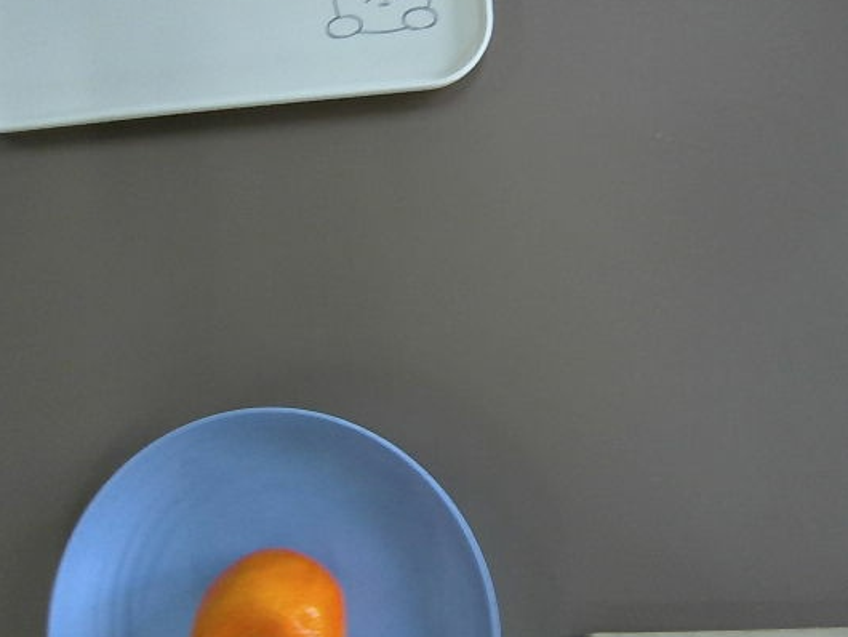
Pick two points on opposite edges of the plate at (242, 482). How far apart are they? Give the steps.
Actual size ≈ 19.7 cm
Edge pixels: (74, 531), (469, 531)
Apparent size = 469 - 74 = 395 px
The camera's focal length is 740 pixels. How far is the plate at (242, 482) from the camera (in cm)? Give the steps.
Distance from the camera = focal length × actual size / apparent size = 740 × 19.7 / 395 = 36.9 cm
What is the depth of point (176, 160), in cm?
41.0
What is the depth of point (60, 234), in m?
0.41
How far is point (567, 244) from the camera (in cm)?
38.6
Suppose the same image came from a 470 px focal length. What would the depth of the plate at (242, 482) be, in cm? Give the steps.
Distance from the camera = focal length × actual size / apparent size = 470 × 19.7 / 395 = 23.4 cm
